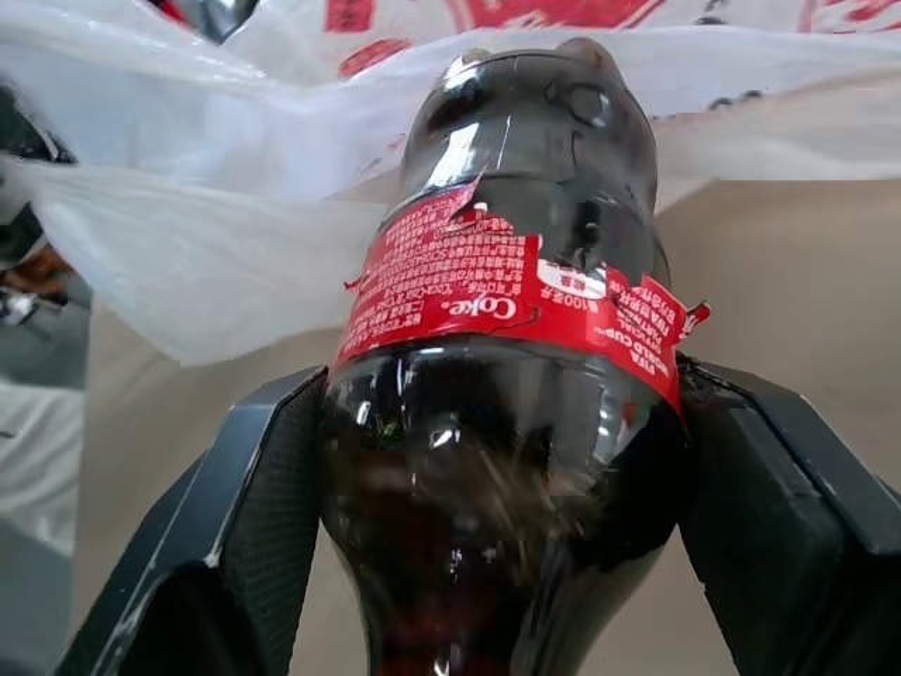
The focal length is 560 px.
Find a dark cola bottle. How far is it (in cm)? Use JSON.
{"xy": [508, 464], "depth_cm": 6.7}
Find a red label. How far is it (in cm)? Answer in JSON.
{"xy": [445, 271], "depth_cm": 7.8}
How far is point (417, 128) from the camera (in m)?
0.117
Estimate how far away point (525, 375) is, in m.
0.069
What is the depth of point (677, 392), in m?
0.081
